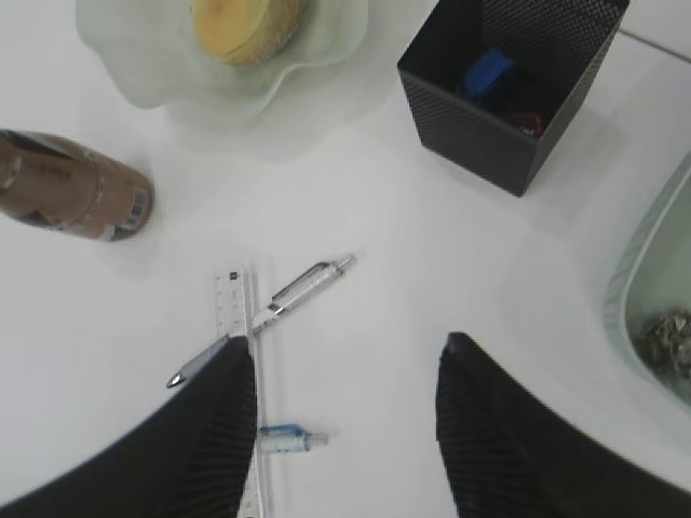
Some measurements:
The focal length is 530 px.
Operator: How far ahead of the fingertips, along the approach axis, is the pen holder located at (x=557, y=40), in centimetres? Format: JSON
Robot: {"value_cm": 18.6}
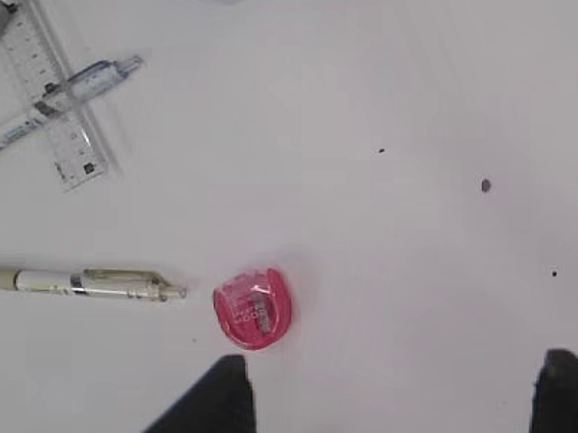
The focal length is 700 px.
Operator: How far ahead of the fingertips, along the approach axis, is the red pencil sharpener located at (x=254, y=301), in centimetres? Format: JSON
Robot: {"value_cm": 22.3}
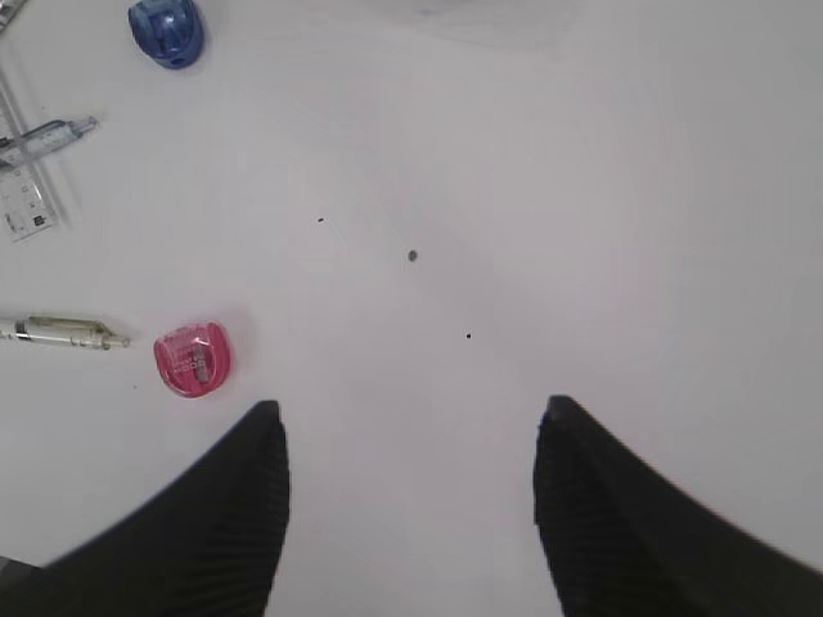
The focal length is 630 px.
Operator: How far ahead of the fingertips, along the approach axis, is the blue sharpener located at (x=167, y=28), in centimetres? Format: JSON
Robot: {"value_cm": 29.5}
